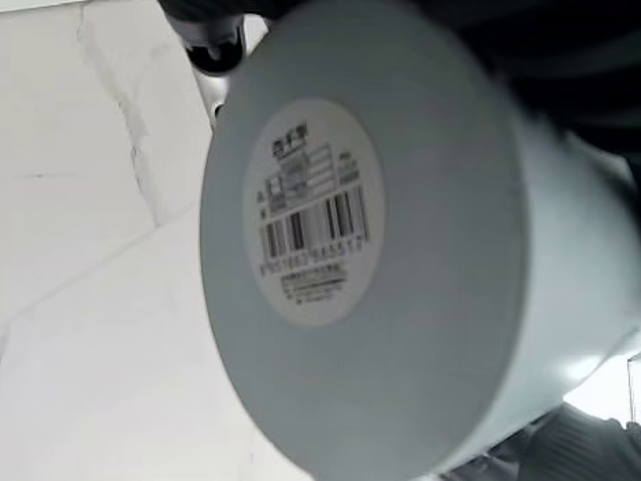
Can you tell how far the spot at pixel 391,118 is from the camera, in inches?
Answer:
about 2.5 inches
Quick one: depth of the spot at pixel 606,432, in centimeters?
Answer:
about 9.3 centimeters
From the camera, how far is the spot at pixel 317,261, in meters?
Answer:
about 0.077 meters
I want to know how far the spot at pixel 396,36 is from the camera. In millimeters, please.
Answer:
about 63 millimeters
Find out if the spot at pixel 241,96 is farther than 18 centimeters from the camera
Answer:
no
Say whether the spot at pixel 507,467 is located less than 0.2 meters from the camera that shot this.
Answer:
yes
